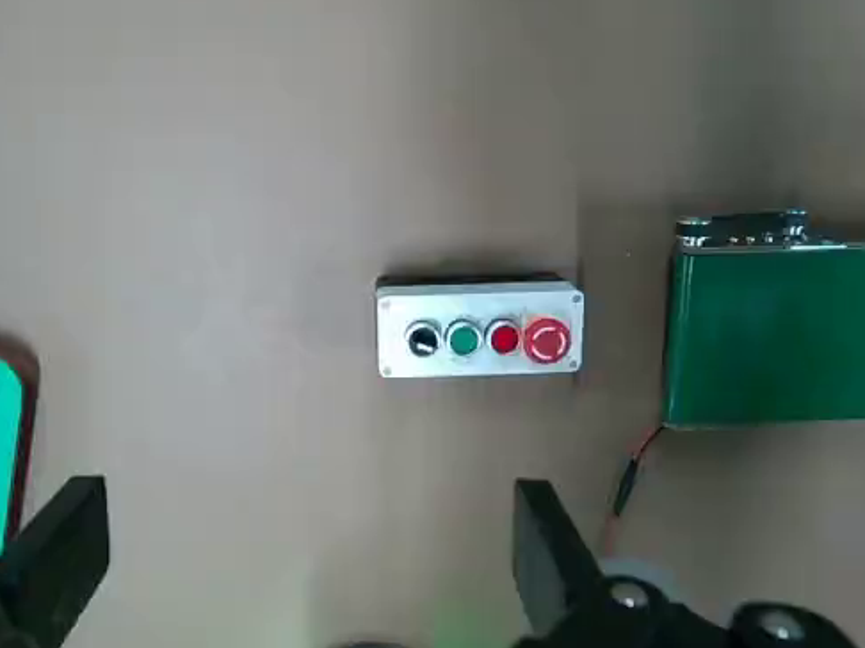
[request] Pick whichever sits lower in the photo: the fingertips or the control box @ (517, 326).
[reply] the fingertips
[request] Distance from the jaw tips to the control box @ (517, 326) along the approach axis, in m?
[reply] 0.409 m
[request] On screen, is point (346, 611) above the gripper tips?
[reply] no
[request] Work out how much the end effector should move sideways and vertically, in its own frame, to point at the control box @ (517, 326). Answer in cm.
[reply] right 13.6 cm, then down 5.1 cm
